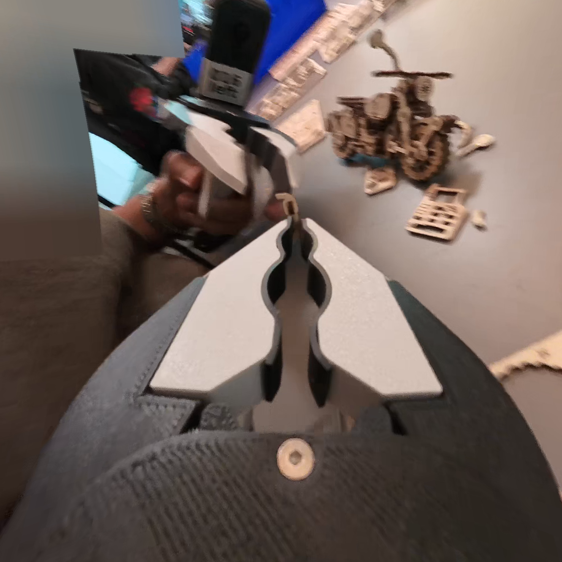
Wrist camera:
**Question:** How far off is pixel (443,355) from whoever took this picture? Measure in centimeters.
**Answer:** 7.2 cm

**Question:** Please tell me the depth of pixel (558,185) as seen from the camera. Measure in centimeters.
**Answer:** 13.8 cm

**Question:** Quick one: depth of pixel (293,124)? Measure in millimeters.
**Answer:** 362 mm

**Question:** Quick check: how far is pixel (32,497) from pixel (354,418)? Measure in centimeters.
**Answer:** 6.1 cm

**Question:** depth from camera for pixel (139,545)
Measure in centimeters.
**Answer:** 4.7 cm

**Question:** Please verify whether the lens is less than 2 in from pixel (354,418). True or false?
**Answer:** false

